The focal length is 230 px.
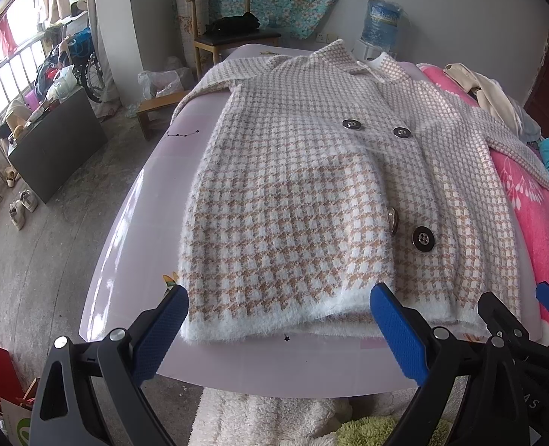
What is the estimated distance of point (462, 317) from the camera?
0.155 m

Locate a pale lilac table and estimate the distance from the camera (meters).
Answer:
(127, 248), 0.203 meters

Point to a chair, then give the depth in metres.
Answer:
(228,40), 0.885 metres

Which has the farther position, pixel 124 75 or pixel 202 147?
pixel 124 75

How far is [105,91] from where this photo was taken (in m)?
1.172

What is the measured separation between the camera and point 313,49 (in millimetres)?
1447

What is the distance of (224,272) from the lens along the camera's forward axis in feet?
0.618

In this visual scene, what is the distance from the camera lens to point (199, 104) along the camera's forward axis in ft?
1.080

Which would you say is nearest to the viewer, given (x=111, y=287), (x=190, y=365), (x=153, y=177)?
(x=190, y=365)

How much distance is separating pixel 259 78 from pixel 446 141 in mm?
309

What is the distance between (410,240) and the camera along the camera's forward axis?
0.636 feet

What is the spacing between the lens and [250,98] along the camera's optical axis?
28.7 centimetres

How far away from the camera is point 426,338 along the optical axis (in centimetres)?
6.3

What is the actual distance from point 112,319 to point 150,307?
4.7cm

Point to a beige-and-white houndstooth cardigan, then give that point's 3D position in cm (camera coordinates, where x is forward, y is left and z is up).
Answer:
(317, 194), at (21.2, -4.0, 2.6)

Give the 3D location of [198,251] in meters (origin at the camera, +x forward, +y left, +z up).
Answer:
(0.194, 0.067, -0.025)

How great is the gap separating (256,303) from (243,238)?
5.7 cm

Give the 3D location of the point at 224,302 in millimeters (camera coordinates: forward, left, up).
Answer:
(177, 41, -64)

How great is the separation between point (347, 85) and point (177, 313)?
402 mm

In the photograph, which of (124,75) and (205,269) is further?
(124,75)
